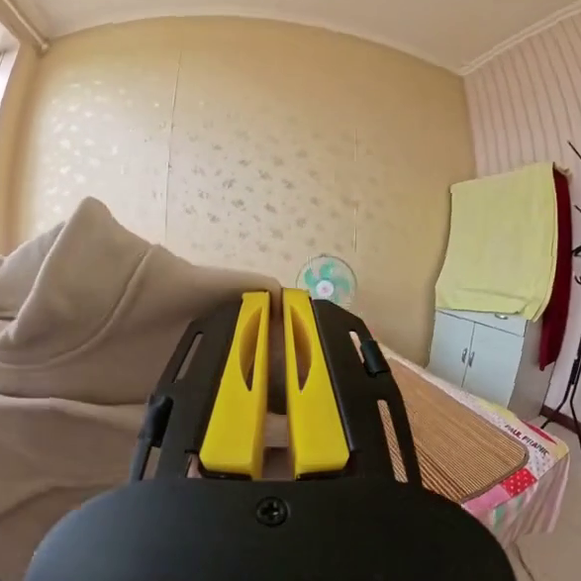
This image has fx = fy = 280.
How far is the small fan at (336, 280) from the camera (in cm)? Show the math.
Real size: about 38.3 cm
Endpoints: (302, 271), (355, 286)
Size in pixels = sqrt((355 - 302)^2 + (286 - 271)^2) = 55 px
Depth = focal length * real size / size in pixels = 280 * 38.3 / 55 = 195.0 cm
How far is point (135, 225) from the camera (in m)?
1.895
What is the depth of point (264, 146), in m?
1.979
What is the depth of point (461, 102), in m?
2.132
